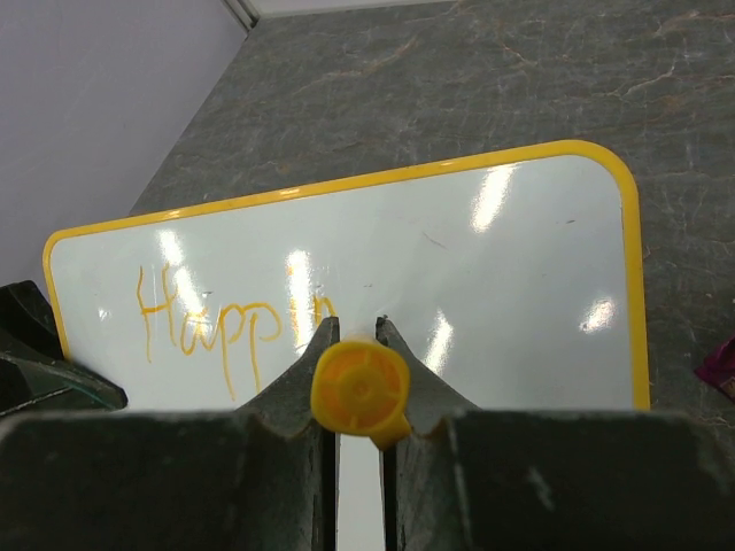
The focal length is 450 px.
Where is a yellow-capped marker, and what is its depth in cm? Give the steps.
Position in the image: (361, 381)
Edge pixels: (311, 394), (407, 394)
Apparent size = 407 - 311 = 96 px
Real size ≈ 1.7 cm
Depth = focal length × real size / apparent size = 450 × 1.7 / 96 = 8.0 cm
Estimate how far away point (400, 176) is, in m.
0.200
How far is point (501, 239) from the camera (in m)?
0.189
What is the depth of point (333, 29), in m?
0.620
